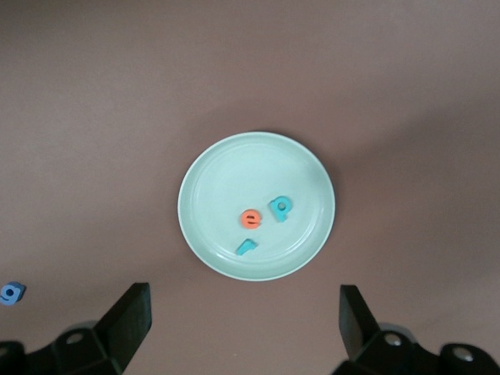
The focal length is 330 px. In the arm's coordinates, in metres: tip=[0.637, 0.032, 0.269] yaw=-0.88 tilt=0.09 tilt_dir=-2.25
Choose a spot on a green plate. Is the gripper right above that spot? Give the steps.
Green plate: pixel (247, 170)
Spot straight below the gripper: (255, 178)
Offset right in the picture ≈ -0.010 m
Offset up in the picture ≈ 0.012 m
Picture right, in the arm's axes = (cos(yaw), sin(yaw)) = (cos(-0.88), sin(-0.88)) = (0.637, -0.771)
Picture up, in the arm's axes = (-sin(yaw), cos(yaw)) = (0.771, 0.637)
Move = offset right * picture right + offset up * picture up = -0.010 * (0.637, -0.771) + 0.012 * (0.771, 0.637) = (0.003, 0.015) m
Goal = tip + move = (0.637, 0.032) + (0.003, 0.015) = (0.640, 0.047) m
Distance to move = sqrt(0.003^2 + 0.015^2) = 0.015 m
Lined up (within 0.02 m)? 0.015 < 0.02, so yes
